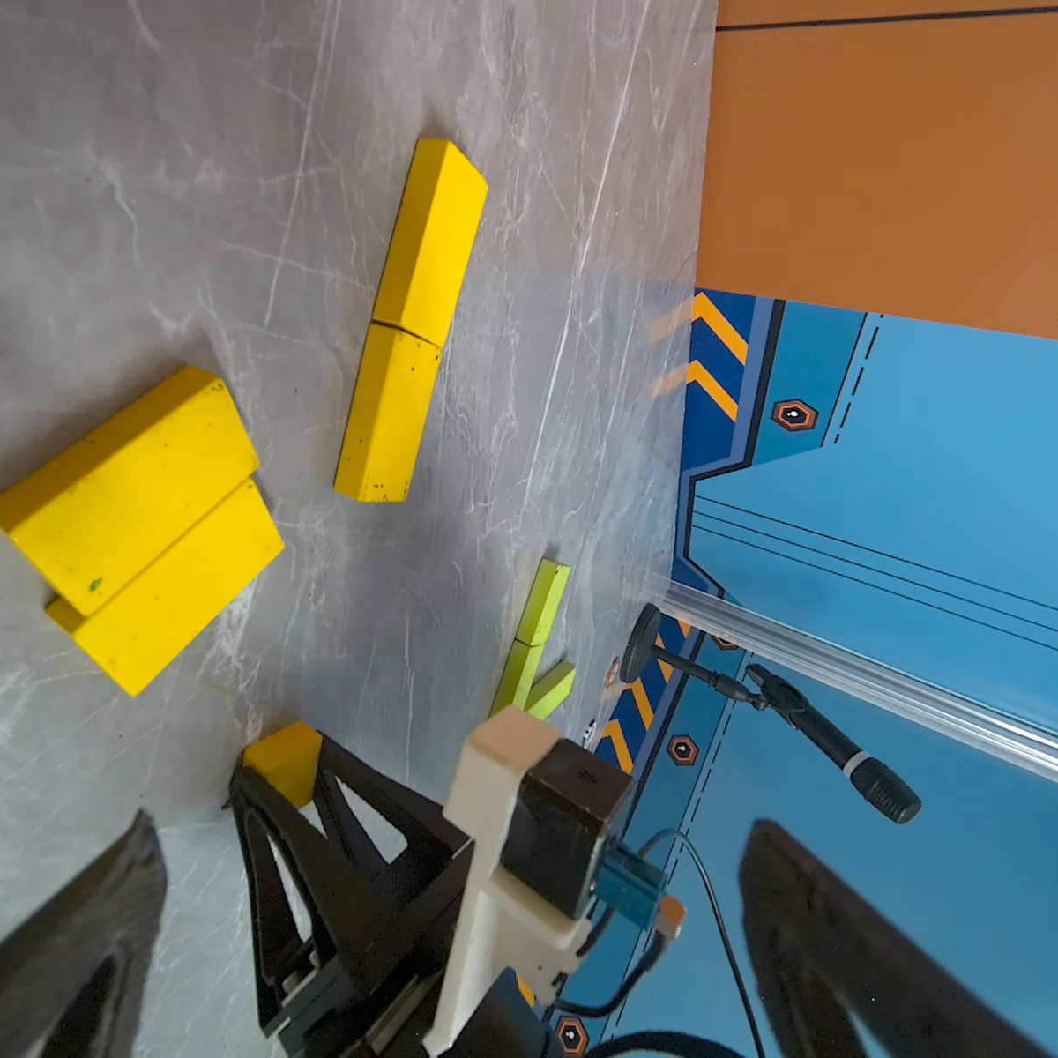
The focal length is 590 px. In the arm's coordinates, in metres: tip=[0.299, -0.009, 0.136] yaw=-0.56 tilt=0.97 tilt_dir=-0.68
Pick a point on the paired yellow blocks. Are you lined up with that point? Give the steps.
Paired yellow blocks: pixel (134, 524)
Spot straight below the gripper: (102, 597)
Gap right in the picture ~ 0.013 m
Gap up in the picture ~ 0.014 m
Picture right, in the arm's axes = (cos(yaw), sin(yaw)) = (cos(-0.56), sin(-0.56)) = (0.847, -0.531)
Picture up, in the arm's axes = (-sin(yaw), cos(yaw)) = (0.531, 0.847)
Move = gap right * picture right + gap up * picture up = 0.013 * (0.847, -0.531) + 0.014 * (0.531, 0.847) = (0.018, 0.005) m
Goal = tip + move = (0.299, -0.009) + (0.018, 0.005) = (0.317, -0.004) m
Distance to move = sqrt(0.018**2 + 0.005**2) = 0.019 m
Lined up (within 0.02 m)? 0.019 < 0.02, so yes
